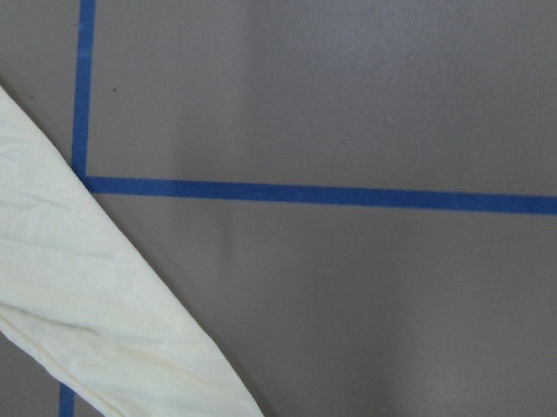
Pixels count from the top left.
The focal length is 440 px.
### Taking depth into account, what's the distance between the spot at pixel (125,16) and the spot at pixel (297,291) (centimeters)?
18.9 cm

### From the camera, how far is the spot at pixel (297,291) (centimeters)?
24.7 cm

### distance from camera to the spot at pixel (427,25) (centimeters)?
23.3 cm

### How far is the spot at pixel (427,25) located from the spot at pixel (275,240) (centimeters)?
14.3 cm

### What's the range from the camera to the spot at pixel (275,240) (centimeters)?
24.8 cm

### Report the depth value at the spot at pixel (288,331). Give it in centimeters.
24.8 cm

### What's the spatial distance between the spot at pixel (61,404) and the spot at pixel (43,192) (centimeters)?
12.9 cm

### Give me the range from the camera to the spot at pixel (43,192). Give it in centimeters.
26.5 cm

